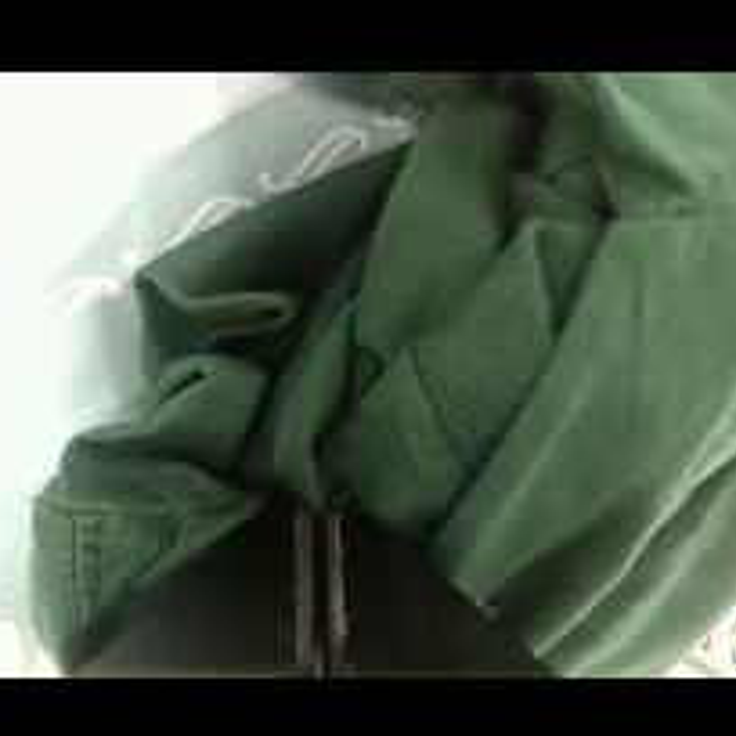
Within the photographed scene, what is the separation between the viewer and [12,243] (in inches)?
5.89

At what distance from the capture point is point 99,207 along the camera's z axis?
0.524ft

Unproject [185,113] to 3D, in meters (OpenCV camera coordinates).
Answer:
(-0.035, -0.049, 0.166)

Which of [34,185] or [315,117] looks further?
[315,117]

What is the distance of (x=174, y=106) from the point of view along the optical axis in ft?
0.537

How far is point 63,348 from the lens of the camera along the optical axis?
0.167 m

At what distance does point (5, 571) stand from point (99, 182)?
8.4 centimetres

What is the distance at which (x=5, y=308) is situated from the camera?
0.154 m

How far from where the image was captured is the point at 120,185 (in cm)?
16.1

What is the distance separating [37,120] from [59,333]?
0.133ft

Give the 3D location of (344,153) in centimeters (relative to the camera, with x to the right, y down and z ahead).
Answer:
(-0.6, -5.0, 20.5)

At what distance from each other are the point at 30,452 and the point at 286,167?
0.268ft

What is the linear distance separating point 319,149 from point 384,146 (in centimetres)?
2.2

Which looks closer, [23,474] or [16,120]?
[16,120]

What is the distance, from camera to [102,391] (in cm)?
17.9

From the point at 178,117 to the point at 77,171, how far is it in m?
0.023

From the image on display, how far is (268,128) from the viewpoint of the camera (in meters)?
0.184

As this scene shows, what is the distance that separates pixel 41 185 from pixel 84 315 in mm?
28

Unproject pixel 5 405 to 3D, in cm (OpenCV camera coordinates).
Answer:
(-6.9, 0.7, 16.2)

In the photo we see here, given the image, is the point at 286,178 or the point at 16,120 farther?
the point at 286,178

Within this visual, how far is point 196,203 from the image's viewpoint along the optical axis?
17.7cm
